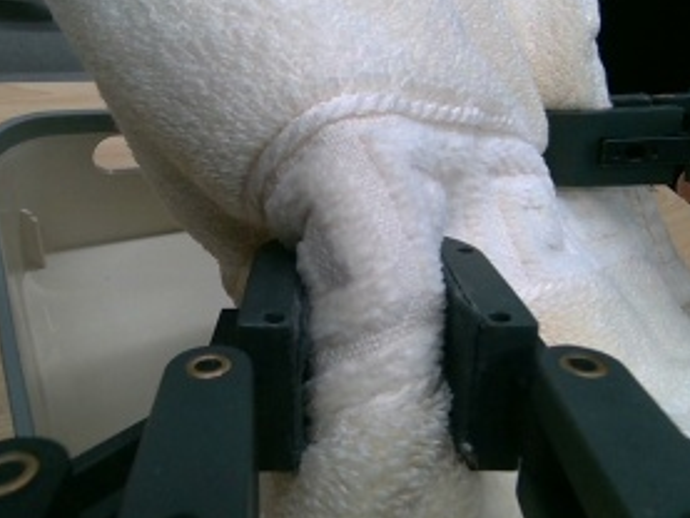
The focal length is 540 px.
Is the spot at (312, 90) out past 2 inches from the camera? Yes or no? yes
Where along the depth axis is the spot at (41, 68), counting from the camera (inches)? 55.2 inches
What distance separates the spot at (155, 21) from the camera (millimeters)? 80 millimeters
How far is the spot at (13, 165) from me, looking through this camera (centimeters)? 24.8 centimeters
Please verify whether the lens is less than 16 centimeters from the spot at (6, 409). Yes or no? no
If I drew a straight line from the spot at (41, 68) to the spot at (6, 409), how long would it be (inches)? 57.7 inches
